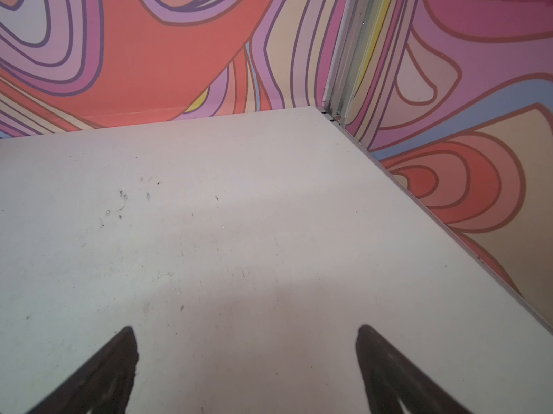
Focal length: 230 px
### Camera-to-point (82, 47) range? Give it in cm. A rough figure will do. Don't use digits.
twenty-eight centimetres

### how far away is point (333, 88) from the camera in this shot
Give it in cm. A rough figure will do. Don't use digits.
forty-four centimetres

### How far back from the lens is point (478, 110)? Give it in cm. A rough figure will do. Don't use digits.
twenty-seven centimetres

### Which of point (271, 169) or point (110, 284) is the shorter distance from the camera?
point (110, 284)

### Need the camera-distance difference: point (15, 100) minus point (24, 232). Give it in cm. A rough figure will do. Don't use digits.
ten centimetres

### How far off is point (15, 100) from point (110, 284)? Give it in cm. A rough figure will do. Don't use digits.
thirty-four centimetres

